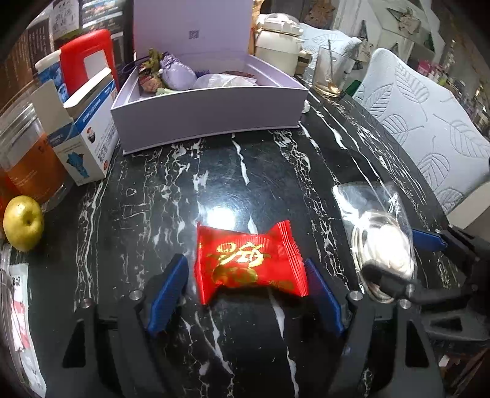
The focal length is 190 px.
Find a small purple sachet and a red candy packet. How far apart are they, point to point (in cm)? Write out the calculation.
Small purple sachet: pixel (177, 75), depth ≈ 21.8 cm
Red candy packet: pixel (249, 263), depth ≈ 10.2 cm
Offset across the image ≈ 25.1 cm
Depth offset = 21.8 − 10.2 = 11.6 cm
Distance = √(offset across the image² + depth offset²) = √(25.1² + 11.6²) = 27.7 cm
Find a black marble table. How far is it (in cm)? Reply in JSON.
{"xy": [245, 171], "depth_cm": 17.4}
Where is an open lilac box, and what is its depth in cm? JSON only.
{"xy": [211, 121], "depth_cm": 18.3}
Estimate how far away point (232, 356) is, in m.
0.090
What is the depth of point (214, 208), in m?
0.148
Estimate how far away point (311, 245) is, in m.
0.139
